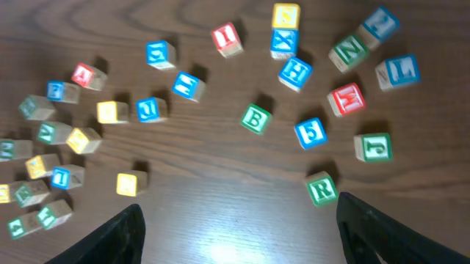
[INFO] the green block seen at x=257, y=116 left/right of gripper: right
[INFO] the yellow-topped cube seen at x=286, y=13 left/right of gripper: right
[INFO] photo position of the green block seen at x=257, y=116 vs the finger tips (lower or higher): higher
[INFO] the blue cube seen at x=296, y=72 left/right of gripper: right
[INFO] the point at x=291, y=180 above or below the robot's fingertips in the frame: above
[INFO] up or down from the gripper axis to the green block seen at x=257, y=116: down
